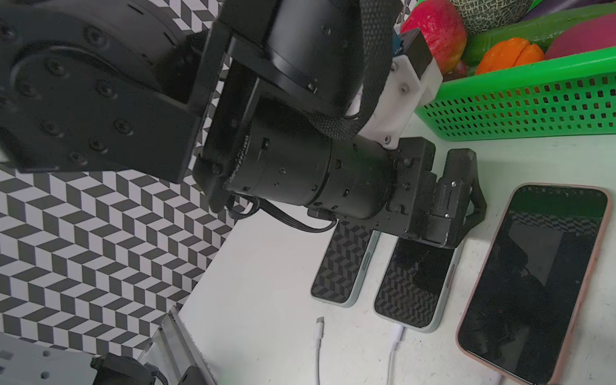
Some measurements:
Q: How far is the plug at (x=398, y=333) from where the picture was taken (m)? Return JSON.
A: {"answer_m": 0.250}
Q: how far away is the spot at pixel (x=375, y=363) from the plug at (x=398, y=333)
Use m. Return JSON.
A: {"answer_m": 0.033}
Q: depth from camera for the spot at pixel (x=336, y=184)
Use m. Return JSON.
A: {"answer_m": 0.194}
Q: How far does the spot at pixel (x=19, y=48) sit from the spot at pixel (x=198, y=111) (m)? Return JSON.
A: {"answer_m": 0.059}
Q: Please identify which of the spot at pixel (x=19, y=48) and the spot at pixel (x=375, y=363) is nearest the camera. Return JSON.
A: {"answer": "spot at pixel (x=19, y=48)"}
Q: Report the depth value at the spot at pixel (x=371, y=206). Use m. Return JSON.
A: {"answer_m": 0.214}
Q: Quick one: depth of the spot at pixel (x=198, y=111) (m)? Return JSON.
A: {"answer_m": 0.152}
